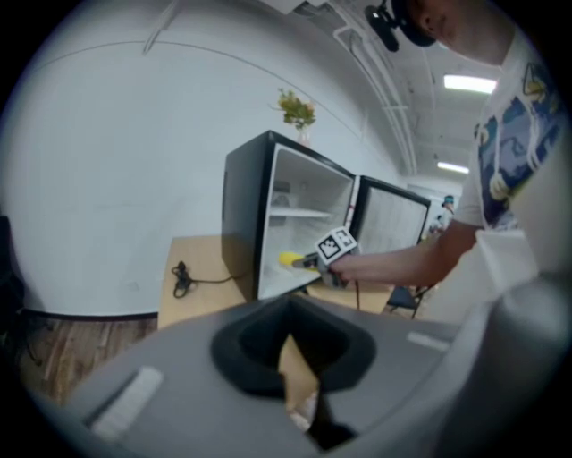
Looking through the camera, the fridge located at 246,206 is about 32 cm away.
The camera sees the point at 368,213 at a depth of 49 cm.
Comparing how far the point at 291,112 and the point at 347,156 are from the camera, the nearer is the point at 291,112.
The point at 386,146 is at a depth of 247 cm.
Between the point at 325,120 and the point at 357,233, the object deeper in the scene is the point at 325,120.
